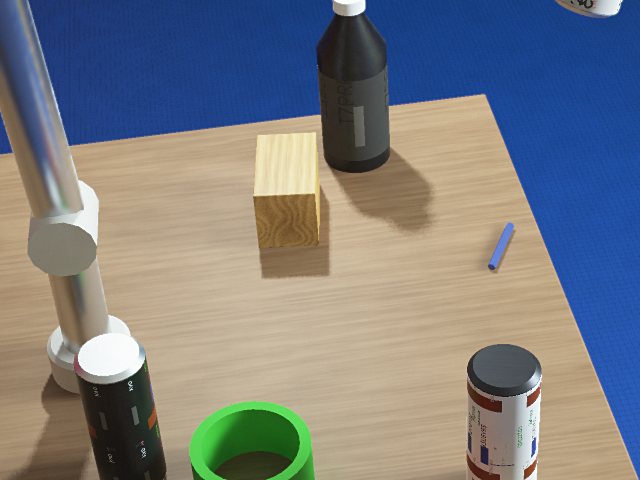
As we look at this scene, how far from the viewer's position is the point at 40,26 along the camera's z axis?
116.33 inches

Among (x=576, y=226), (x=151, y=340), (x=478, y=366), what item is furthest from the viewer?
(x=576, y=226)

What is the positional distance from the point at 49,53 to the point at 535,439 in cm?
198.2

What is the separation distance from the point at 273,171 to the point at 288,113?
130.0 cm

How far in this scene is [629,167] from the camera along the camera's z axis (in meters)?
2.479

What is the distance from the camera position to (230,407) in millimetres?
1159

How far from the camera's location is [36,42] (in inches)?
41.76

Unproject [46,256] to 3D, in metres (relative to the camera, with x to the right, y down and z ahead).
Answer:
(-0.214, 0.013, 1.154)

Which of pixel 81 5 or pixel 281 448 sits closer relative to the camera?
pixel 281 448

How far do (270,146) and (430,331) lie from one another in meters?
0.253

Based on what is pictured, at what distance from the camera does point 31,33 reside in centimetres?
105.3

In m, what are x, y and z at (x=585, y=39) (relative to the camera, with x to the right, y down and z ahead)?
(0.503, -0.380, 2.796)

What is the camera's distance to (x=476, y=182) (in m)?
1.444

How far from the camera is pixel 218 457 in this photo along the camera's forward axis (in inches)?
46.09

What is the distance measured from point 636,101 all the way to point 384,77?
131.1 centimetres

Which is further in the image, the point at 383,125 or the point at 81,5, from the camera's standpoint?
the point at 81,5

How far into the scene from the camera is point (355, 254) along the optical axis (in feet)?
4.496
